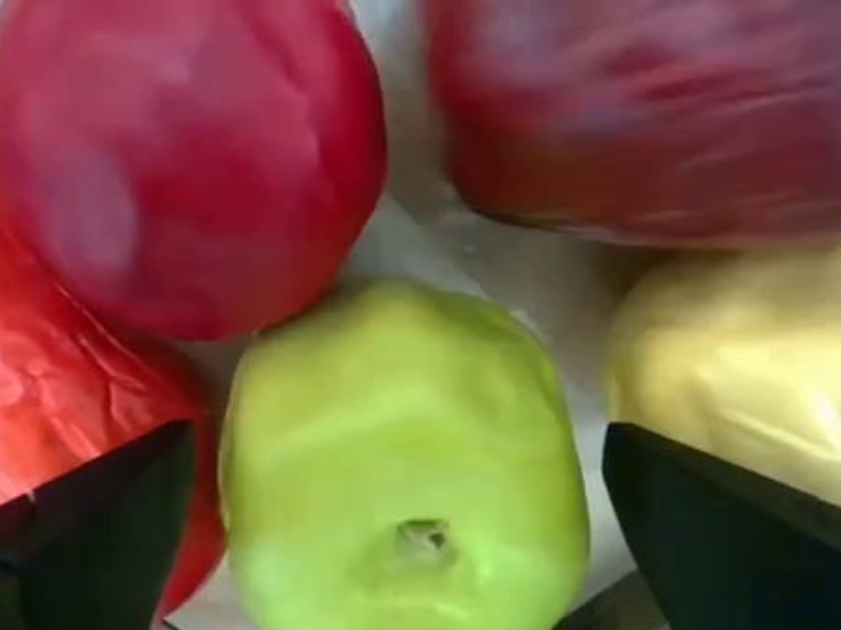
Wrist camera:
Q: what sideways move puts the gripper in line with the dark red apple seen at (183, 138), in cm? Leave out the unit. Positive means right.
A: -3.3
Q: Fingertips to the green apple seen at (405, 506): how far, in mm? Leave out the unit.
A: 17
